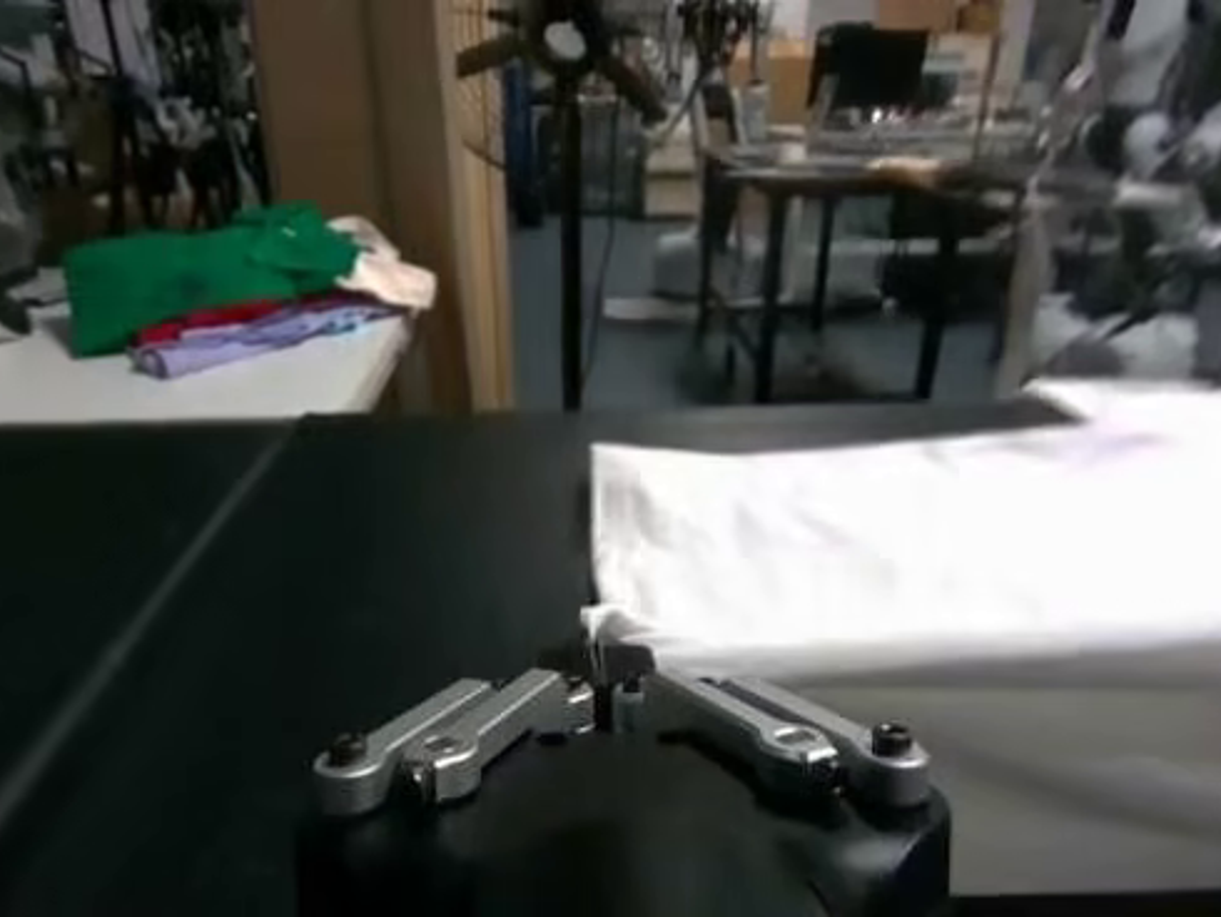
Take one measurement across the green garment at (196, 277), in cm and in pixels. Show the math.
Actual size ≈ 28.4 cm
Edges: (71, 303), (354, 245)
Apparent size = sqrt((354 - 71)^2 + (303 - 245)^2) = 289 px
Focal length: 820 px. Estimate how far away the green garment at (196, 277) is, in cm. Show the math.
Depth = focal length * actual size / apparent size = 820 * 28.4 / 289 = 80.6 cm
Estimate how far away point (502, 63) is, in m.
1.321
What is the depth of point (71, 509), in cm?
50.0
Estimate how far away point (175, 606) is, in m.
0.407
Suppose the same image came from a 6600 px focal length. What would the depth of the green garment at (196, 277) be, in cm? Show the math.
Depth = focal length * actual size / apparent size = 6600 * 28.4 / 289 = 648.6 cm
